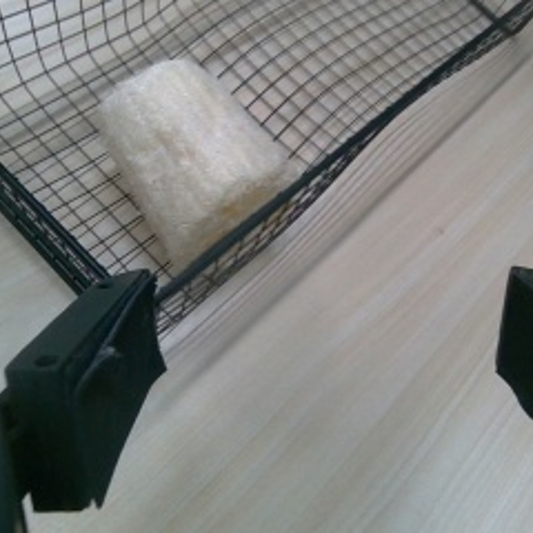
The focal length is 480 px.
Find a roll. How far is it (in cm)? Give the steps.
Location: (189, 156)
Edge pixels: (129, 194), (238, 106)
Apparent size = √((238 - 129)² + (194 - 106)²) = 140 px
Physical size ≈ 6.0 cm
Distance = focal length · physical size / apparent size = 480 · 6.0 / 140 = 20.6 cm
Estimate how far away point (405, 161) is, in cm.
29.6
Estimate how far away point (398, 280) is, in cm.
26.2
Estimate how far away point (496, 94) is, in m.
0.342
